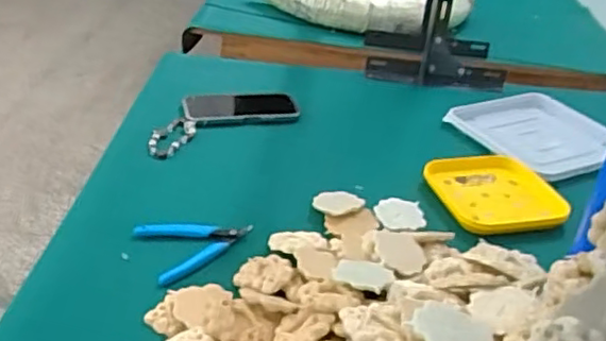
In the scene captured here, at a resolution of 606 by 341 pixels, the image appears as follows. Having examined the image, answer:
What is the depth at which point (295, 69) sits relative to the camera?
1164 mm

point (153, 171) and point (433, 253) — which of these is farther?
point (153, 171)

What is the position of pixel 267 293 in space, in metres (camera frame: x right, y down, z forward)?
(-0.035, 0.119, 0.660)

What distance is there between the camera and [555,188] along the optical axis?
0.900m

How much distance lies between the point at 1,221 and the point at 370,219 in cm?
139.9

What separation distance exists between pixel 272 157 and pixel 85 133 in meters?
1.614

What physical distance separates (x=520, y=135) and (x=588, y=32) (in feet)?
3.004

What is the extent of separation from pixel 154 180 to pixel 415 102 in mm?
466

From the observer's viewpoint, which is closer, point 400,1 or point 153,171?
point 153,171

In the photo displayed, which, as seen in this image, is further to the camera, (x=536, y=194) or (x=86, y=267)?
(x=536, y=194)

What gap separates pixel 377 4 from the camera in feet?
4.501

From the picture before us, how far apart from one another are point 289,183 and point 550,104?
511 millimetres

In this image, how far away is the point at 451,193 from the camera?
85.7 cm

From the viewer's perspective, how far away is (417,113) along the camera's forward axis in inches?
41.45

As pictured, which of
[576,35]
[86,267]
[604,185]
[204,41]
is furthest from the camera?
[576,35]

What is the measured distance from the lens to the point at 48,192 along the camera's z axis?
200.3 cm

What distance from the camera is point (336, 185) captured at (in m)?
0.848

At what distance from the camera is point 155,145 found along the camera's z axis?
0.895m

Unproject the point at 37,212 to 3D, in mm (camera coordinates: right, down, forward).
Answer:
(-753, 120, 1914)

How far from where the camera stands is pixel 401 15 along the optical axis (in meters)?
1.342

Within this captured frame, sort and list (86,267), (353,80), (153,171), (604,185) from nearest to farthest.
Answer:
(604,185) < (86,267) < (153,171) < (353,80)

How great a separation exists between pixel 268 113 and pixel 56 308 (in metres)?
0.458

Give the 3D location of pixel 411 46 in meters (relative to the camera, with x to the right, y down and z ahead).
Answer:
(0.209, -0.240, 1.306)
